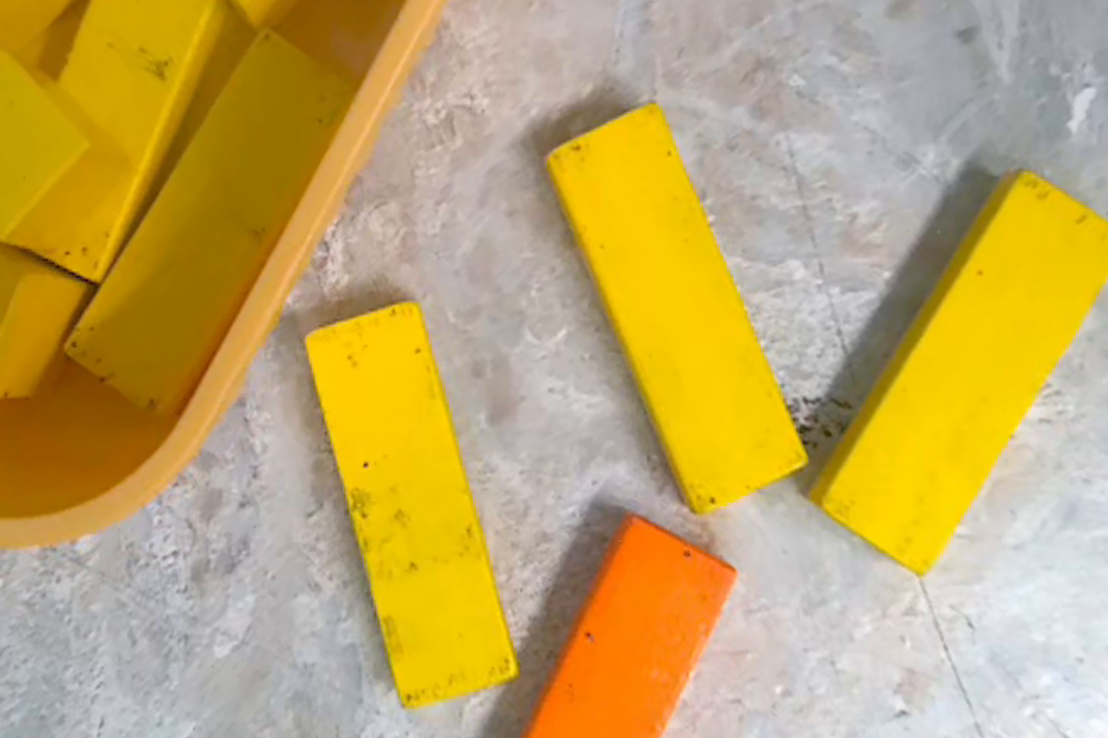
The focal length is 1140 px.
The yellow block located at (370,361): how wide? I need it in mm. 30
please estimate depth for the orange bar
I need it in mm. 273
